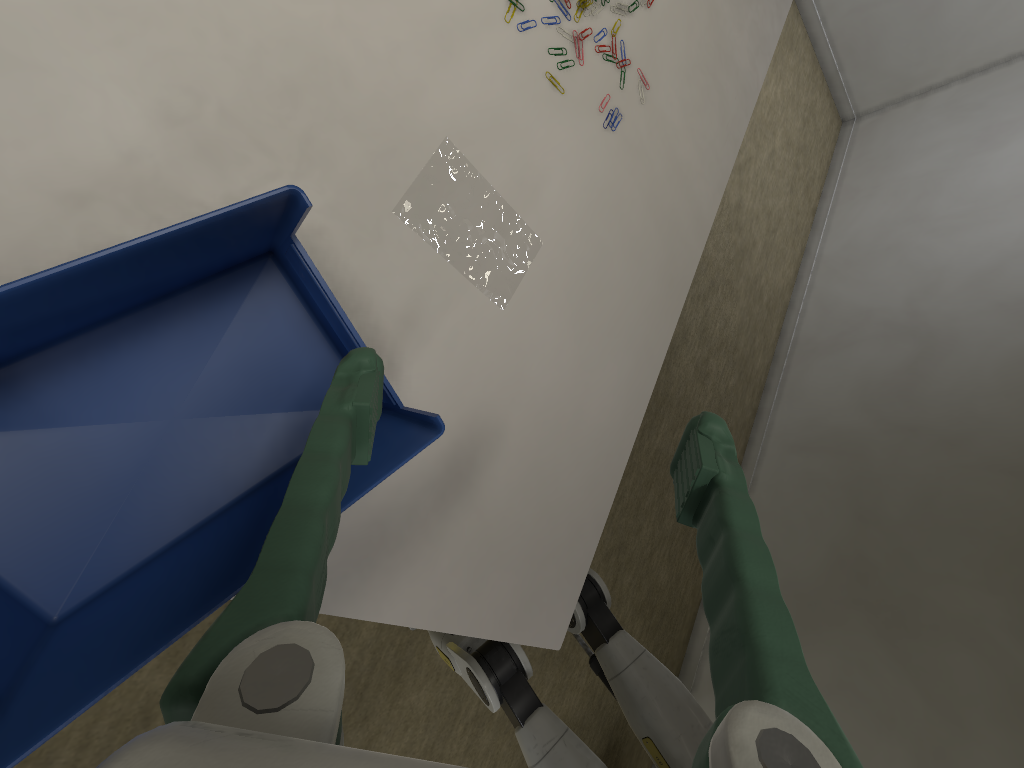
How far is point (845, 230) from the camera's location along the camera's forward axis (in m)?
2.360

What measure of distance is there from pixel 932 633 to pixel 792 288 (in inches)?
68.32

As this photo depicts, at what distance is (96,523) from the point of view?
0.252 m

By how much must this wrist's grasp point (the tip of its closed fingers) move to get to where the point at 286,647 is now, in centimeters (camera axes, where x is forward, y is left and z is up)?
(-11.3, 4.3, -2.8)

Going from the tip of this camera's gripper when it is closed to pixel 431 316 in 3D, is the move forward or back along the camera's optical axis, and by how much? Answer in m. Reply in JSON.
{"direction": "forward", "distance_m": 0.196}

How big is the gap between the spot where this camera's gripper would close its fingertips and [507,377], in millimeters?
247

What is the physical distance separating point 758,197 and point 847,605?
6.277ft

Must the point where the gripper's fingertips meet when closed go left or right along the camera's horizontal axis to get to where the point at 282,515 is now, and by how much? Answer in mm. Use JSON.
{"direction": "left", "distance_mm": 58}

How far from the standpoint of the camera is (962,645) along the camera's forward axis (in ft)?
4.596

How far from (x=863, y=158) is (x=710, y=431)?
3.375m

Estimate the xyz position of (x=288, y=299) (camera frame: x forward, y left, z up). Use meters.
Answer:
(0.304, 0.164, 0.062)

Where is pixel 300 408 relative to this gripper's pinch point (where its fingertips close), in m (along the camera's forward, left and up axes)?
(0.136, 0.168, -0.006)

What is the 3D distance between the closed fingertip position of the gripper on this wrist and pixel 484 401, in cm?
23.5

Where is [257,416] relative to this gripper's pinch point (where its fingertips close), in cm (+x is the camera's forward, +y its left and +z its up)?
(12.1, 19.1, -1.1)

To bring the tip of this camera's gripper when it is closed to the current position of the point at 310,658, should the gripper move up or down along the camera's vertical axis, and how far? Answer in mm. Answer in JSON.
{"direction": "down", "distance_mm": 29}

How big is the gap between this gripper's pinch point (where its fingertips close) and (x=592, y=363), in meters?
0.328

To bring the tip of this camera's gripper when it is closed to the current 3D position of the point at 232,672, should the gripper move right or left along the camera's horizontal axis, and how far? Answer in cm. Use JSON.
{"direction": "left", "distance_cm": 4.8}

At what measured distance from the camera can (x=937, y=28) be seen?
2.126 metres

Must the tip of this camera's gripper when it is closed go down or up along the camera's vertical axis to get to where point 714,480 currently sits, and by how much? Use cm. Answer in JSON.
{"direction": "down", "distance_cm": 2.0}

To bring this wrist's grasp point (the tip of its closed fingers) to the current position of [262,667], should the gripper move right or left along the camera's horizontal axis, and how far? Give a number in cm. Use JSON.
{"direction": "left", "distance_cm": 4.4}
